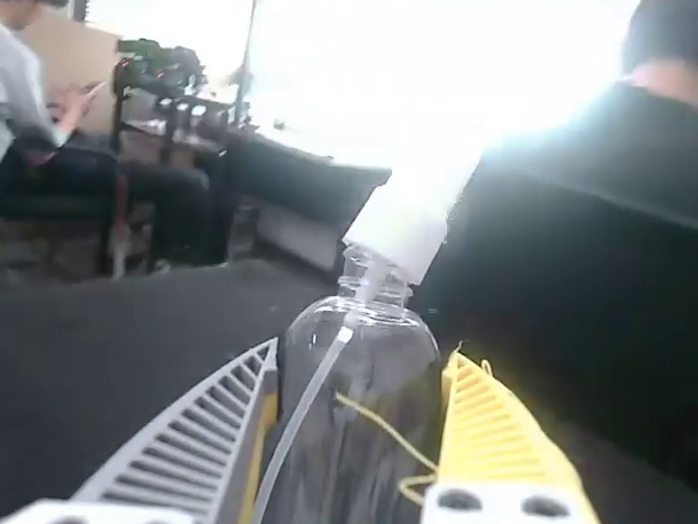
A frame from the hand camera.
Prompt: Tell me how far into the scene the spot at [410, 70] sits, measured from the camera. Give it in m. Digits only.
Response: 2.57

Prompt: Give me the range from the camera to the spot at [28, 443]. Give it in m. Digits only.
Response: 0.26

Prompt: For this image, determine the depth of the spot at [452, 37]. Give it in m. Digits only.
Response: 2.49

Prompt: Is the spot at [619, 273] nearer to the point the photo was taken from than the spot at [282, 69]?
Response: Yes

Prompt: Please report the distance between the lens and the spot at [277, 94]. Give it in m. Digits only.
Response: 2.70

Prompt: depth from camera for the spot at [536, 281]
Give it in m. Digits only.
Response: 0.62

